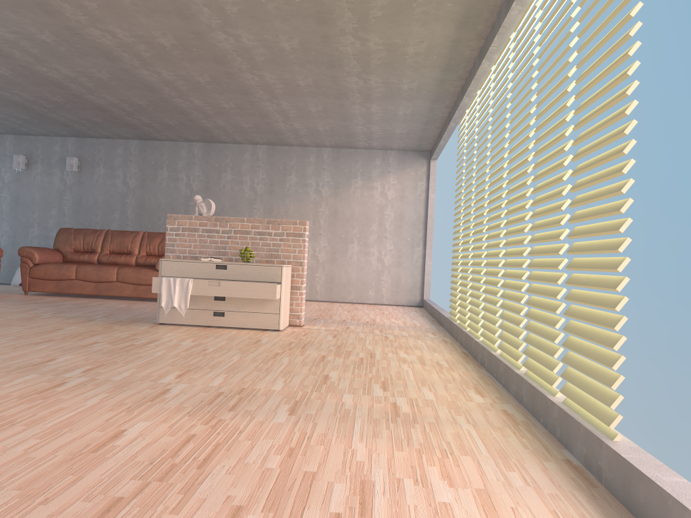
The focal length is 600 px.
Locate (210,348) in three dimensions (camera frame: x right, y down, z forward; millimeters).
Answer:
(-976, 645, 4317)

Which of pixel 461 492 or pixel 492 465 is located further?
pixel 492 465

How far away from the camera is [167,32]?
4893 mm

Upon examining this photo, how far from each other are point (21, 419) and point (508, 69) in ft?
11.0

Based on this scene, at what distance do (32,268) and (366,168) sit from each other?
16.5ft

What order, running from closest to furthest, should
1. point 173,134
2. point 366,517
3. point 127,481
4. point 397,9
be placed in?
point 366,517, point 127,481, point 397,9, point 173,134

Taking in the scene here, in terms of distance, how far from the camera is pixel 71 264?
8.04 metres

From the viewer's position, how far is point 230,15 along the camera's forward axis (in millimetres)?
4469

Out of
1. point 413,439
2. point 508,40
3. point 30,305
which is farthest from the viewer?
point 30,305

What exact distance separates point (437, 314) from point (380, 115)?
8.25 feet

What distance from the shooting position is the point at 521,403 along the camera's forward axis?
302 centimetres

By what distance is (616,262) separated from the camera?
79.0 inches

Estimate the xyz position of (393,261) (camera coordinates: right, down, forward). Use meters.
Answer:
(0.77, 0.04, 9.52)

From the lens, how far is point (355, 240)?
955 cm

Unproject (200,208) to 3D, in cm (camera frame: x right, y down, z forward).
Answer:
(-147, -51, 603)

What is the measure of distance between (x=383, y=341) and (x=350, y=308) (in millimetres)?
3395

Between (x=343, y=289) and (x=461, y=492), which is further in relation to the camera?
(x=343, y=289)

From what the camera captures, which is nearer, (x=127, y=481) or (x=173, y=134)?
(x=127, y=481)

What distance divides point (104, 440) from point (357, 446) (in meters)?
0.90

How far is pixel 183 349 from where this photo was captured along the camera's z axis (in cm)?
422

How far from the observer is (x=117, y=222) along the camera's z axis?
32.0 ft

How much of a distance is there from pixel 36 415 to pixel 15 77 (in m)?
5.32

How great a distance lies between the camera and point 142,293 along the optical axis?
7.95 m
